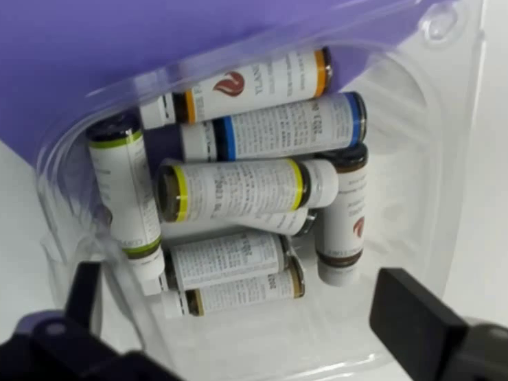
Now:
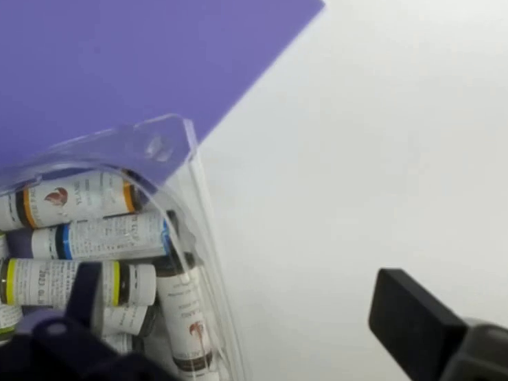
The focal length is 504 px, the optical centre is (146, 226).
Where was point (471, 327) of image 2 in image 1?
on the gripper
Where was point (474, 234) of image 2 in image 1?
out of view
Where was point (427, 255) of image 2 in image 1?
out of view
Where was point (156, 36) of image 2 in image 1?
out of view
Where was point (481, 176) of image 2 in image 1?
out of view
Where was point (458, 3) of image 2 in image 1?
out of view
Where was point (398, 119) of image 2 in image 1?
out of view
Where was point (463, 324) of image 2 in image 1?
on the gripper
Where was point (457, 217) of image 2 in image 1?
out of view
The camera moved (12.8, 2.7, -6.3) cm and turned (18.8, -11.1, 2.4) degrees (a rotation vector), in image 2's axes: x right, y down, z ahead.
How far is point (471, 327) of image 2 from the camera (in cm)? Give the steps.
Same point in image 1: it moves with the camera, so can't triangulate
Estimated depth ≈ 12.1 cm
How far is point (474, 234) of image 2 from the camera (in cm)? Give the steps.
Same point in image 1: out of view, so can't triangulate
Estimated depth ≈ 27.4 cm
